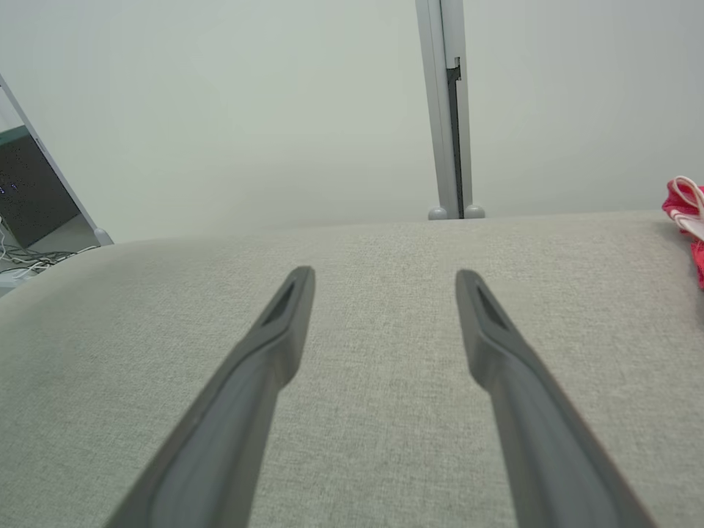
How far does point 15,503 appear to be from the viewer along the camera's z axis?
229mm

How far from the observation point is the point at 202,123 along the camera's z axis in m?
0.757

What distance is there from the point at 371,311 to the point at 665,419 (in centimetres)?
19.6

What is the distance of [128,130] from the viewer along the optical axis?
831 millimetres

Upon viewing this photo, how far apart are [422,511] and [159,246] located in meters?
0.509

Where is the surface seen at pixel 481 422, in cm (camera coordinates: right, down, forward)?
(7.1, 8.7, 19.0)

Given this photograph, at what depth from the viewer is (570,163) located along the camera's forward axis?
56.2 cm

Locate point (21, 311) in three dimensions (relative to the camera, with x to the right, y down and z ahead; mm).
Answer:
(-396, 57, 455)

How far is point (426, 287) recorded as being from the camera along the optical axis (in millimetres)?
297

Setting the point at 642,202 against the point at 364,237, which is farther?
the point at 642,202

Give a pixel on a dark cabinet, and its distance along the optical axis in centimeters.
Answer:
(10, 187), 182.6 centimeters

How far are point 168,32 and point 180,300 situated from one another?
56.8 centimetres

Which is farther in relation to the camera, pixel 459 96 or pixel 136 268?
pixel 459 96

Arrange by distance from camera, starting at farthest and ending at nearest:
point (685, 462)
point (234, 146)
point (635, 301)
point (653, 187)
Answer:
1. point (234, 146)
2. point (653, 187)
3. point (635, 301)
4. point (685, 462)

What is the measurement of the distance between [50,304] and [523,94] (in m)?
0.704

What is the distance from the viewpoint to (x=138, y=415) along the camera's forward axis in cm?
26.0

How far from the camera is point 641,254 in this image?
273 millimetres

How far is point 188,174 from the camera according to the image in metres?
0.847
